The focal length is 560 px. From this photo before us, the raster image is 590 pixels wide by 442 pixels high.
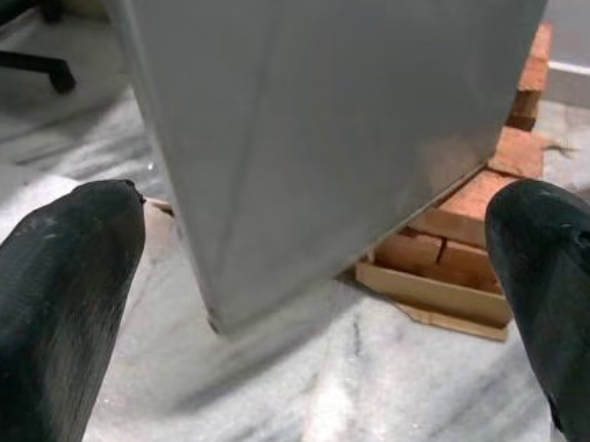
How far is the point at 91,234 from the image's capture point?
0.076 metres

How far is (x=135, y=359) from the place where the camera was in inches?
33.19

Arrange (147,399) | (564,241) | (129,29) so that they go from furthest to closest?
1. (147,399)
2. (129,29)
3. (564,241)

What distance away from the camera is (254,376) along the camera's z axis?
2.703ft

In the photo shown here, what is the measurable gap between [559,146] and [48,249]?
1.097 metres

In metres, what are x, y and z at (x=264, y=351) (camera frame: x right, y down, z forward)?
(-0.047, 0.197, 0.846)

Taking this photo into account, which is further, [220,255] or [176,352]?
[176,352]

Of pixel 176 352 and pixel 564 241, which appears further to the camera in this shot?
pixel 176 352

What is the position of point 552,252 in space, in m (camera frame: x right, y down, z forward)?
(0.037, 0.004, 0.080)

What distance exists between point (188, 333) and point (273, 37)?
0.595 m

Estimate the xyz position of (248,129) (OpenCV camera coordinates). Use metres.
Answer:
(-0.037, -0.070, 0.422)

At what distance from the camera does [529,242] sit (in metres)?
0.087

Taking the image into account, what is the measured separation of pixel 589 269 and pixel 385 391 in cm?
77.6

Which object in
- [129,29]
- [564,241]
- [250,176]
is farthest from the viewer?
[250,176]

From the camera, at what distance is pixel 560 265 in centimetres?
7.8

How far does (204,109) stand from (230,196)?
0.101m

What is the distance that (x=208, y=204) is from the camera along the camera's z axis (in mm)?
454

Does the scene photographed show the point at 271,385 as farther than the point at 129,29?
Yes

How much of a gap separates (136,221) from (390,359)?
0.782m

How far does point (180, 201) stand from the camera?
1.425 feet

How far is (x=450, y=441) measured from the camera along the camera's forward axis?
765mm

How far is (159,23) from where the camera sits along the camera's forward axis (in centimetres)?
31.6

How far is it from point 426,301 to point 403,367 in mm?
105
